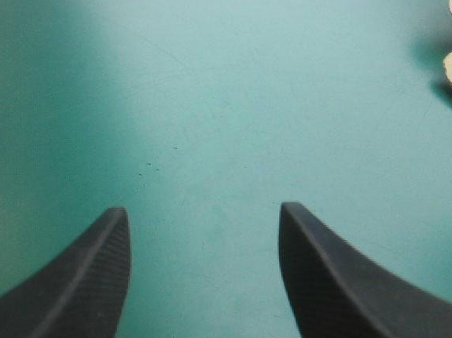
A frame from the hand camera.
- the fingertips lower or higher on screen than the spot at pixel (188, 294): higher
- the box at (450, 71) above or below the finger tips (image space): above
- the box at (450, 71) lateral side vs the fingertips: right
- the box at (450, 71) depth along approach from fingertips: 26 cm
